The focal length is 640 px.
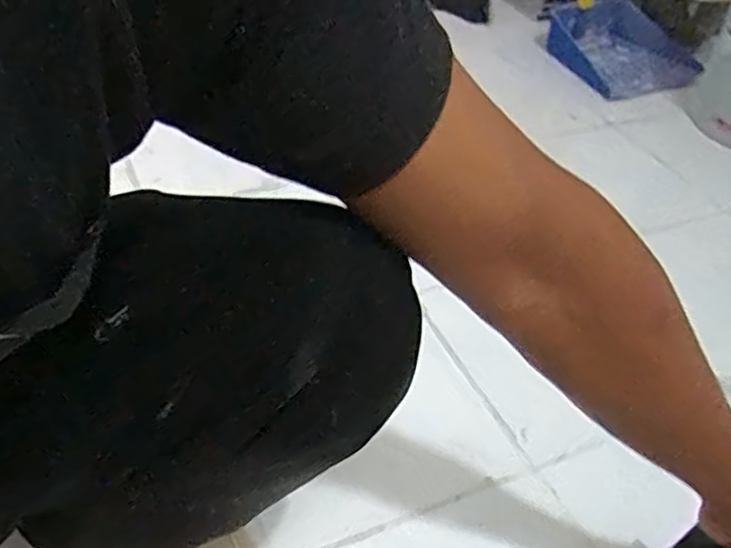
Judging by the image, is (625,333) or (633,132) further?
(633,132)

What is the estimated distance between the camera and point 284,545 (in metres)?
0.598

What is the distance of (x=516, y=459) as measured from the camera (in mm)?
695

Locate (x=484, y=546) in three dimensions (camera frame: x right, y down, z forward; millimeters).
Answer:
(120, 274, 608)

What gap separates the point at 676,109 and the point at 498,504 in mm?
1054

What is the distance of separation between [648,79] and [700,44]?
116 millimetres

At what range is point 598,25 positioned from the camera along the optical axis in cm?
165.1

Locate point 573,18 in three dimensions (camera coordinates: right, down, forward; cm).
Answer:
(49.2, -59.4, 157.3)

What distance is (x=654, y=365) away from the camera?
347 mm

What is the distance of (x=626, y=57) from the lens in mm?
1568

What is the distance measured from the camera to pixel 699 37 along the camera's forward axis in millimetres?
1418

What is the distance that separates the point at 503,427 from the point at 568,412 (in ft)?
0.256

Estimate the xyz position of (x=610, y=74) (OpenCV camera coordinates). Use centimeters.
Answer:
(59.0, -47.1, 158.6)

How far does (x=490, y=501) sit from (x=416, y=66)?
518mm

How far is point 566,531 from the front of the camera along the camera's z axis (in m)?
0.624

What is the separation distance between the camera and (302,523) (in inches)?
24.16

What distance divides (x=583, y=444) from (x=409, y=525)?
0.710 feet

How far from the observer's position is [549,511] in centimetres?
64.6

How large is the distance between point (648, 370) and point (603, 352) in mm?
30
